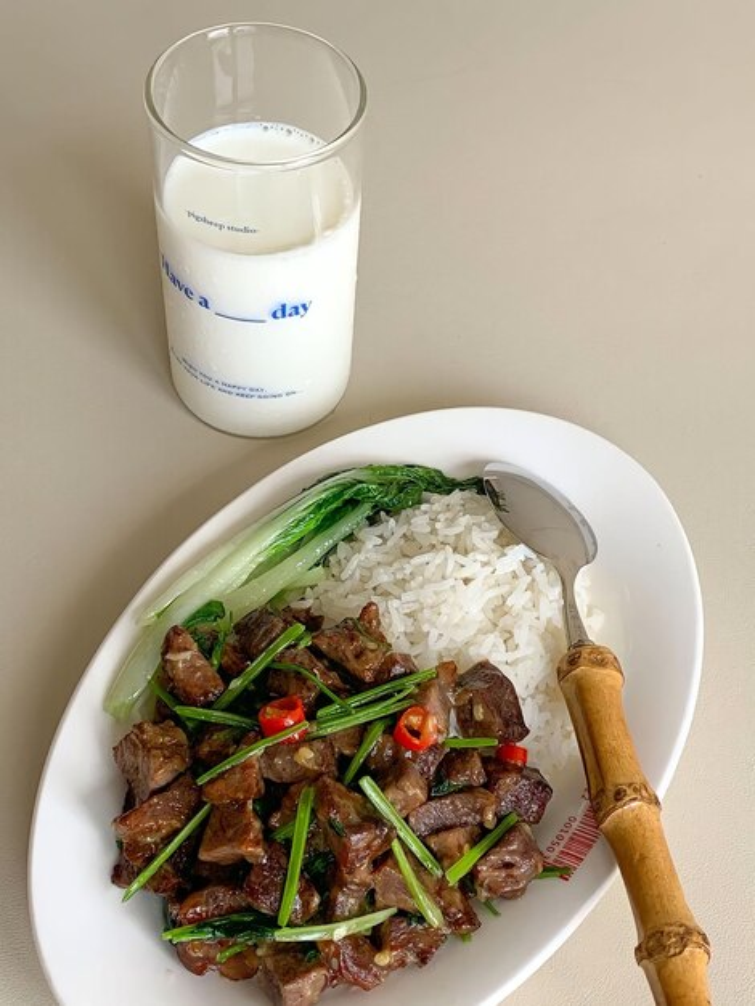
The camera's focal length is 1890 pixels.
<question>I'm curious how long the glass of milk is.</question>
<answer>~5.8 inches</answer>
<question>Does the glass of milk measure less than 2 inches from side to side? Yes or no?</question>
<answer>no</answer>
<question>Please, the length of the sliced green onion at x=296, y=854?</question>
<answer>~1.7 inches</answer>
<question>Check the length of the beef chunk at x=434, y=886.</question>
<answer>~1.4 inches</answer>
